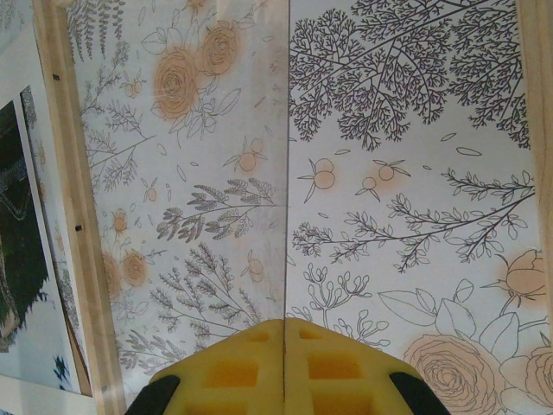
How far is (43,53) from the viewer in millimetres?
273

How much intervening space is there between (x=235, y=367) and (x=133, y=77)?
0.748 ft

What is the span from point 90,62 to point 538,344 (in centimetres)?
32.9

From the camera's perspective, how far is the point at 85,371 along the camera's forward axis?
31.6 cm

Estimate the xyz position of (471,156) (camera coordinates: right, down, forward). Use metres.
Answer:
(0.076, -0.020, 0.132)

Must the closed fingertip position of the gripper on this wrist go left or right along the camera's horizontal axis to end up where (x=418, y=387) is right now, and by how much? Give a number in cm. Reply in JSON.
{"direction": "right", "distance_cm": 2.3}

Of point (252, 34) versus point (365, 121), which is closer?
point (365, 121)

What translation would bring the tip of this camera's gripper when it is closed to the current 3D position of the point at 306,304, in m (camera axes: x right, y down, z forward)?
(0.013, 0.016, 0.086)

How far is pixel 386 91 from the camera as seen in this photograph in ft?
0.480

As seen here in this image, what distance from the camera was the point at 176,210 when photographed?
227mm

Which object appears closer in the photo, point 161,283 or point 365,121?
point 365,121

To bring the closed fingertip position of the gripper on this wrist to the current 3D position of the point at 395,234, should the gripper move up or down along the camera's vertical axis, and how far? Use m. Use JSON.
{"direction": "up", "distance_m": 0.023}

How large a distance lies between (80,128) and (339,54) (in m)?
0.228

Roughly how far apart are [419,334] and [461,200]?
6.2 centimetres

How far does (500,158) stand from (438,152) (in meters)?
0.022

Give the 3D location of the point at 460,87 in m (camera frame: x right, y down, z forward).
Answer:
(0.071, -0.047, 0.131)

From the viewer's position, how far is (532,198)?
12.3cm

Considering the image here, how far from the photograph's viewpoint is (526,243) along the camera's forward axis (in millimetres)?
125

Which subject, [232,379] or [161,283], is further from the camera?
[161,283]

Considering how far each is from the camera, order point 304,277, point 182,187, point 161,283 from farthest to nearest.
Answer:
point 161,283
point 182,187
point 304,277

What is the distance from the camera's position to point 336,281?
0.553ft

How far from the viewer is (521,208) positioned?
0.125 metres

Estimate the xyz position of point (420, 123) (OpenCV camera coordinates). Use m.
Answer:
(0.059, -0.035, 0.140)

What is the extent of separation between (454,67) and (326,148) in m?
0.063

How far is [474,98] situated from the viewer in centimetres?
12.9

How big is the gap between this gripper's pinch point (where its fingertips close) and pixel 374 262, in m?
0.078

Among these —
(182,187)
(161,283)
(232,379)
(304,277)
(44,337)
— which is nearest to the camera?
(232,379)
